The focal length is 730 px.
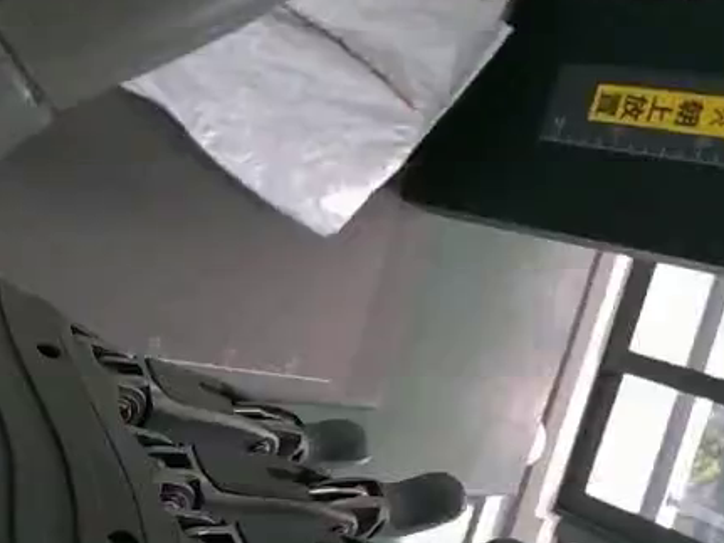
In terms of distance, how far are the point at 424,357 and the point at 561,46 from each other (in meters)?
0.227

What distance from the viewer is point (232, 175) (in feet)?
1.176

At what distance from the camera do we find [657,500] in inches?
73.38

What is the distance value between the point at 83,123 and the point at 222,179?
0.069 metres

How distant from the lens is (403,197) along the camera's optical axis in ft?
1.476

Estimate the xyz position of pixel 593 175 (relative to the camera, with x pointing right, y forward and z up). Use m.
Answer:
(0.119, 0.366, 0.049)

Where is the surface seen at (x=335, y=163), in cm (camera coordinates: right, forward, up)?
(-1.3, 38.8, 5.5)

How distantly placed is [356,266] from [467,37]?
14.4 cm

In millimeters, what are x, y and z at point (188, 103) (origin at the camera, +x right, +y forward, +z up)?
(-73, 326, 71)

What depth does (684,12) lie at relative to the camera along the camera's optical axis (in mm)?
349

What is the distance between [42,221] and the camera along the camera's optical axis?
0.982ft

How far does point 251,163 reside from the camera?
357mm

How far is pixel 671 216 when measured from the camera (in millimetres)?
335

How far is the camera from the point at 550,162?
1.260 ft

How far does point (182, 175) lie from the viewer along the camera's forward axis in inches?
13.35

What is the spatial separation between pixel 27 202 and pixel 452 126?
23.4 centimetres

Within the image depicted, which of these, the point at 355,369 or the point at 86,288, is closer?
the point at 86,288

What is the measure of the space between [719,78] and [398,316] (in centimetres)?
23.8

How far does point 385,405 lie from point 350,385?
0.047 metres
